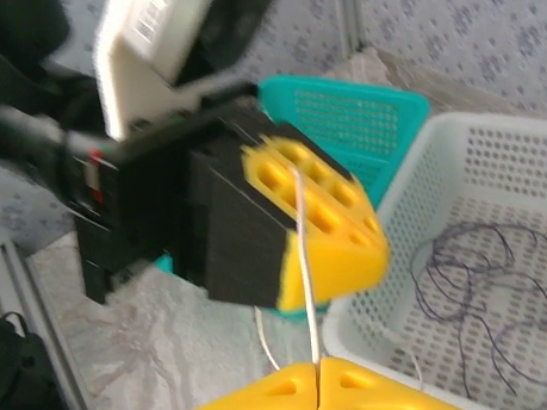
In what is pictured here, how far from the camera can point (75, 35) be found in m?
0.670

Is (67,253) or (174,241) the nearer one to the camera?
(174,241)

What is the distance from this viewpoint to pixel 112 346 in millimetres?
580

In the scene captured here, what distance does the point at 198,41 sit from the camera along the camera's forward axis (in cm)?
14.2

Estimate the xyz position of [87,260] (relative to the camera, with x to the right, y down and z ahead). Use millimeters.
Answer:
(-66, 20, 170)

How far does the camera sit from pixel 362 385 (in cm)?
7.9

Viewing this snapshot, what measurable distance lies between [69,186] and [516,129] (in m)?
0.495

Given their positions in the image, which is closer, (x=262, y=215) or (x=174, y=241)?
(x=262, y=215)

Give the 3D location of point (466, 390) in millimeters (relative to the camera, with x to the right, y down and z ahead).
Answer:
(184, 177, 427)

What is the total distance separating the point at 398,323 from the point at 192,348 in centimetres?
23.9

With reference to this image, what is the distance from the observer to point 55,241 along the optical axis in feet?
2.424

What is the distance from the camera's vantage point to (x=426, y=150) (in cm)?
53.5

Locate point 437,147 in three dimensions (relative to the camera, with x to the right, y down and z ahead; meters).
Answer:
(0.200, -0.070, 0.552)

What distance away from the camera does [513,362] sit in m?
0.435

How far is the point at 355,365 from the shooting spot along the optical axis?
87 millimetres

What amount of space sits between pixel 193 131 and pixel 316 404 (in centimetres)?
11.8

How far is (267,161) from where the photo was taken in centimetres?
16.9

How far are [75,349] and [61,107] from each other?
1.562 ft

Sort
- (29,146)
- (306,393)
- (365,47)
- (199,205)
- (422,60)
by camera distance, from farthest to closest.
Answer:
(365,47) → (422,60) → (29,146) → (199,205) → (306,393)

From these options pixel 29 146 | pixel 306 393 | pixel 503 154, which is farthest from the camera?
pixel 503 154

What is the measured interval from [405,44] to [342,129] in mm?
286

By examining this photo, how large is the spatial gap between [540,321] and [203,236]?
423 mm

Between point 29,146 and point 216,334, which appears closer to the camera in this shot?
point 29,146
